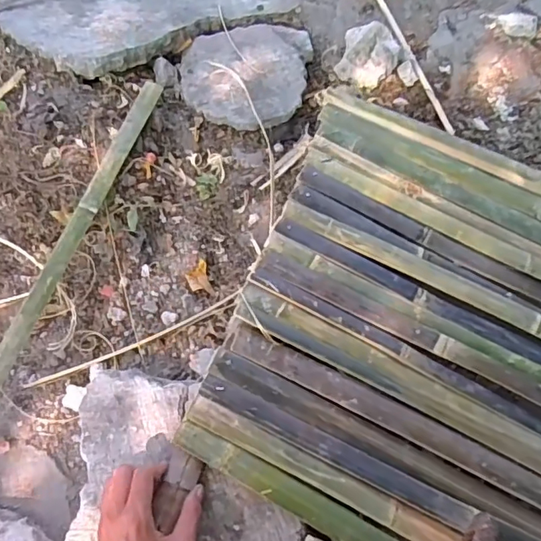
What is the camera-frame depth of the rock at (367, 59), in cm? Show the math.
Edges: (380, 22), (358, 88)
Actual span across the line of sight: about 11.0 cm
Span in the image = sqrt((380 - 358)^2 + (88 - 22)^2) = 70 px
Focal length: about 520 px
Depth = focal length * actual span / span in the image = 520 * 11.0 / 70 = 81.7 cm
